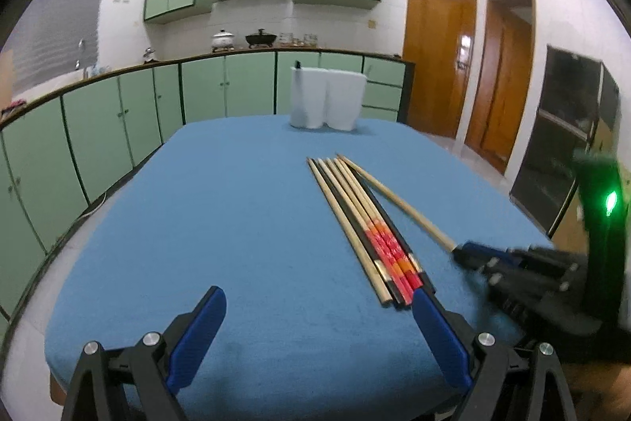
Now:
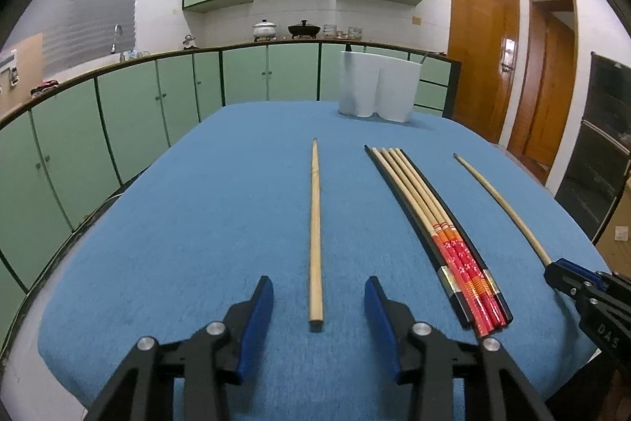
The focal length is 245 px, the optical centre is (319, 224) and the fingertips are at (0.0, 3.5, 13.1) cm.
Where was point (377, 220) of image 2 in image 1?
[317, 222]
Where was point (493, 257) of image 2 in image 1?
[421, 242]
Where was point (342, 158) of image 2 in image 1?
[288, 170]
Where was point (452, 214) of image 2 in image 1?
[383, 209]
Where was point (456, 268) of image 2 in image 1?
[384, 254]
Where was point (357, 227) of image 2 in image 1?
[300, 230]
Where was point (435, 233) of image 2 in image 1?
[367, 228]
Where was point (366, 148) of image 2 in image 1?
[308, 159]
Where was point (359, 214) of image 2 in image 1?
[302, 219]
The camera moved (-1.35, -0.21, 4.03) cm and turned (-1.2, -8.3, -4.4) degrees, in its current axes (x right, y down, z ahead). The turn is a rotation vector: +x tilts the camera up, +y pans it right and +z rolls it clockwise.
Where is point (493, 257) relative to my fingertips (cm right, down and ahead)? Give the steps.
In image 1: (421, 242)
Lens distortion: too large to triangulate
Estimated depth: about 15.3 cm
Right of the camera: about 13.5 cm
Down from the camera: about 2.5 cm
Offset = (right, down, depth) - fingertips = (13.5, 2.5, 15.3) - (0.0, 3.5, 13.1) = (13.5, -1.0, 2.2) cm
Would the fingertips close on that exact spot? no
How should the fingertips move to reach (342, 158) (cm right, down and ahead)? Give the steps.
In image 1: (288, 170)
Lens distortion: small
Corrected for the turn = (288, 170) rotated by (1.2, 8.3, 4.4) degrees = (328, 164)
Parallax in x = 328 - 342 = -14 px
Pixels from centre = 328 - 319 = 9 px
Depth = (focal length * move right - pixels from centre * move ahead) / parallax = (245 * (-1.35) - 9 * 4.03) / (-14) = (-330.75 - 36.27) / (-14) = -367.02 / (-14) = 26.2 cm
Right of the camera: about 2.5 cm
Down from the camera: about -7.3 cm
Offset = (right, down, depth) - fingertips = (2.5, -7.3, 26.2) - (0.0, 3.5, 13.1) = (2.5, -10.8, 13.1) cm
Would the fingertips close on that exact spot? no
